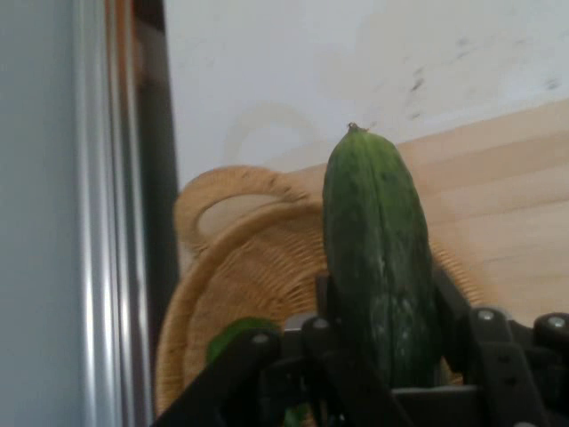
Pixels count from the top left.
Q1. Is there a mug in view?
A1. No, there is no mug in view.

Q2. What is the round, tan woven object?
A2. A wicker basket with a handle

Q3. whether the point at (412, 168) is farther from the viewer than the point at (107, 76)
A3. No

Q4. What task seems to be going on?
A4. Moving a cucumber into or out of a basket

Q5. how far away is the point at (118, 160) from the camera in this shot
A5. I'd say 523 millimeters.

